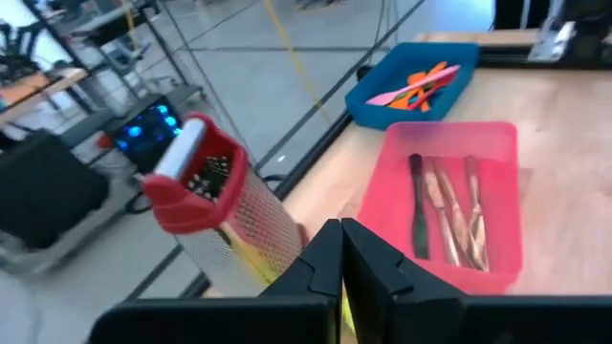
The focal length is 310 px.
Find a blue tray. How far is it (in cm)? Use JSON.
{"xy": [413, 57], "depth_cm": 74.2}
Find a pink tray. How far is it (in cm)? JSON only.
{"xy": [449, 141], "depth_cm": 50.9}
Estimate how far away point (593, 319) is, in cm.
3.5
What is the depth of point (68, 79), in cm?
190.7
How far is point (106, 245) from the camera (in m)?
2.052
